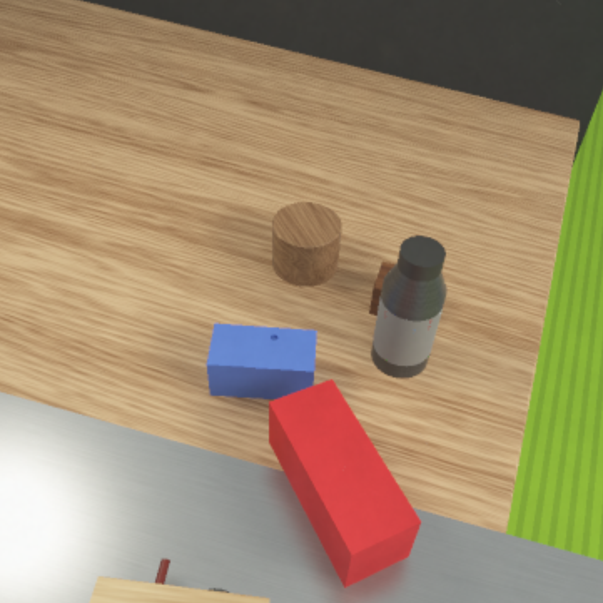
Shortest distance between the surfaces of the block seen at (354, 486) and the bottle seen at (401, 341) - 6 cm
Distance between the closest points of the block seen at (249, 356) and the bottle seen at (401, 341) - 4 cm
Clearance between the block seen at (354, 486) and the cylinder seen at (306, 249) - 13 cm
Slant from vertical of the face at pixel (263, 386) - 0 deg
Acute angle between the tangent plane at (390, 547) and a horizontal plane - 90 deg
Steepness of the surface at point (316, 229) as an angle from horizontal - 0 deg
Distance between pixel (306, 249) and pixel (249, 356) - 11 cm
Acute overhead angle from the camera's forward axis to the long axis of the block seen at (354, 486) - 27 deg
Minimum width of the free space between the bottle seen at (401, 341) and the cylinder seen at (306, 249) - 7 cm
